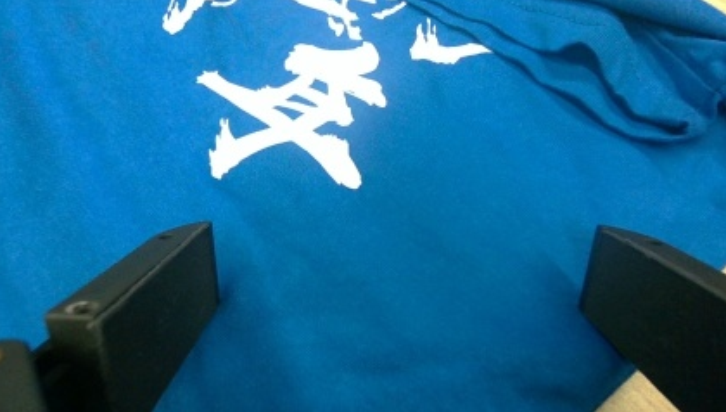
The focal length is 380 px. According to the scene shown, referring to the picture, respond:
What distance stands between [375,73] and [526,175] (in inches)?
2.00

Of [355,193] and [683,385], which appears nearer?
[683,385]

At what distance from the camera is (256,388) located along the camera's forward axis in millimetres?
77

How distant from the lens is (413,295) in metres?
0.084

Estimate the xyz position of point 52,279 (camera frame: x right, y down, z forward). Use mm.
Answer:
(-71, 17, 85)

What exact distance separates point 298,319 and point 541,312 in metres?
0.053

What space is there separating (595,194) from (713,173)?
0.031 meters

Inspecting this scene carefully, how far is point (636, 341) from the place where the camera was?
0.227ft

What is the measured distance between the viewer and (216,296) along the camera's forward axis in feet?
0.268

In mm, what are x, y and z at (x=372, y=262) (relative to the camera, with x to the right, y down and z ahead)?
(2, 13, 86)

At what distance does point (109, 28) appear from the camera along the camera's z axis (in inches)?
4.73

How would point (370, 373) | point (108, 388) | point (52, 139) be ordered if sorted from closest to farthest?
point (108, 388)
point (370, 373)
point (52, 139)

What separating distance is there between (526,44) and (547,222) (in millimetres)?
56

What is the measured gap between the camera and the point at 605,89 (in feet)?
0.342

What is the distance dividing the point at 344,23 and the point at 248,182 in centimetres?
6.3

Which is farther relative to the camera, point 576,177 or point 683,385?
point 576,177

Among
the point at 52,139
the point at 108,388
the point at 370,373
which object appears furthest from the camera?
the point at 52,139

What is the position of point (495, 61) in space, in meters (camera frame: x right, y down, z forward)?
(0.040, -0.043, 0.112)

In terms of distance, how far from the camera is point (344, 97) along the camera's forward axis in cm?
10.5

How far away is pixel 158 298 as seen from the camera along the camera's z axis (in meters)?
0.062

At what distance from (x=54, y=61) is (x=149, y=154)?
5.0 centimetres

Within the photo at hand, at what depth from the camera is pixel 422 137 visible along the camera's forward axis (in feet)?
0.325

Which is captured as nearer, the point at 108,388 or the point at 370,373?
the point at 108,388
